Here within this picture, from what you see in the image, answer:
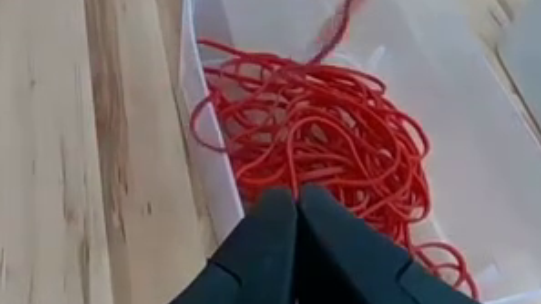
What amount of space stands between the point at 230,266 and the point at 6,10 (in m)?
0.313

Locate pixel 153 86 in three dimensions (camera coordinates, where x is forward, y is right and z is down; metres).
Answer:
(0.328, -0.065, -0.037)

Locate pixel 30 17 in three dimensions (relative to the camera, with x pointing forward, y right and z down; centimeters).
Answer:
(33.2, -13.9, -7.8)

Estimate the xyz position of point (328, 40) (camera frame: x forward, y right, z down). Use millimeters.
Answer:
(386, 38, -73)

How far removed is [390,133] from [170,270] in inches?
5.40

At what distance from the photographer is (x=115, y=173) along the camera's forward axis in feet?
0.961

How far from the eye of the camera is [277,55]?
366mm

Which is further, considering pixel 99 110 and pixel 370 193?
pixel 99 110

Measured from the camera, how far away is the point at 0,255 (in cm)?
25.7

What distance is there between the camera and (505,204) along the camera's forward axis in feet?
1.144

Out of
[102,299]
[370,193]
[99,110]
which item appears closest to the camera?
[102,299]

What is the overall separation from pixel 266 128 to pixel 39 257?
0.127 m

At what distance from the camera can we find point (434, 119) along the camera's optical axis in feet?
1.219

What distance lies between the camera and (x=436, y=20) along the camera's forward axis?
42.6cm

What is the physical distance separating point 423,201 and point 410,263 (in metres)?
0.239

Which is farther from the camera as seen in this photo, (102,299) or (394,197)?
(394,197)

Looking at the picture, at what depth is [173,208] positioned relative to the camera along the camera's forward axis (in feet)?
0.955

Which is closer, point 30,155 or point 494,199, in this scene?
point 30,155

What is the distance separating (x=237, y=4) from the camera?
0.330 meters

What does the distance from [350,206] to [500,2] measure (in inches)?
10.46

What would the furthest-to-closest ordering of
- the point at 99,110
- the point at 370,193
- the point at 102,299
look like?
the point at 99,110, the point at 370,193, the point at 102,299

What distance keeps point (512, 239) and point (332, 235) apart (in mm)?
285

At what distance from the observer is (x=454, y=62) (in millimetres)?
405
